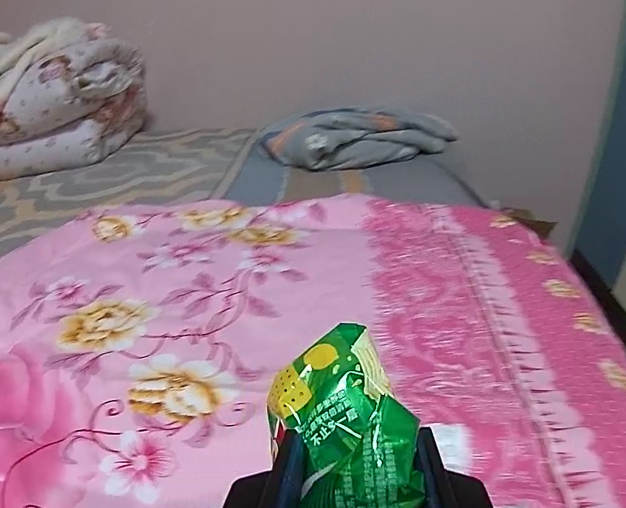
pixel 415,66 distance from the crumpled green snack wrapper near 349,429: 1.57 m.
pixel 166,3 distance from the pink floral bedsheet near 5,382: 1.56 m.
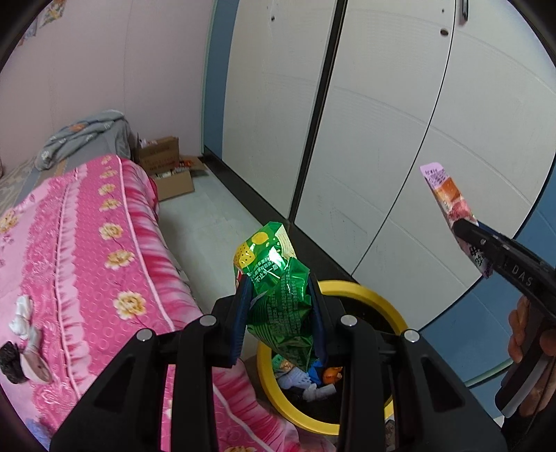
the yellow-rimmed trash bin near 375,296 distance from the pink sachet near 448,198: 0.26 m.
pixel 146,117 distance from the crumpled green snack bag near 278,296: 1.66 m.
